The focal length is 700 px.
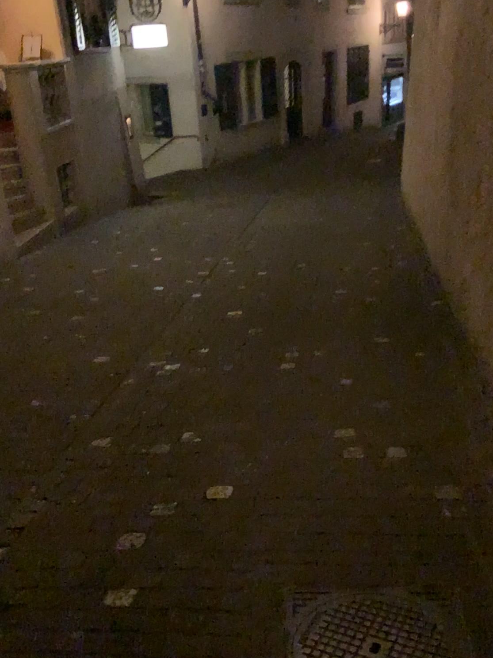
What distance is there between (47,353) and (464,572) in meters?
3.21

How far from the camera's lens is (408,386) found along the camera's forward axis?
367 cm

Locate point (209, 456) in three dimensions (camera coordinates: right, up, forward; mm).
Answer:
(-164, -565, 3132)

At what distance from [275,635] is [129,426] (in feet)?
5.61

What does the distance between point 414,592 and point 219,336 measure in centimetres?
284

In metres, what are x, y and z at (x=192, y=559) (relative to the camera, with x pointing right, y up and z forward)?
(-0.18, -0.78, 2.39)

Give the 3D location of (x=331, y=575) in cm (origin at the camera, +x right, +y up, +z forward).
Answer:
(27, -78, 224)

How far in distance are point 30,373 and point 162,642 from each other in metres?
2.60

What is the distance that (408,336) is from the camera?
443 centimetres

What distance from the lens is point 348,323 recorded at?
4.81 meters

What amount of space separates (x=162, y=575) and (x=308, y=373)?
189 cm

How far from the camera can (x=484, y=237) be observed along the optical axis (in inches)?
136

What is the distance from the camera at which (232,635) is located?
6.62 feet

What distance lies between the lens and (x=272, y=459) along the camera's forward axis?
304cm

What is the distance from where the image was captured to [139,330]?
5.02 m

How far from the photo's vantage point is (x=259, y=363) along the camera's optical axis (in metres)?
4.24

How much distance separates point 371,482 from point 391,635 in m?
0.85

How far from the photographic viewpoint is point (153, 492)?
112 inches
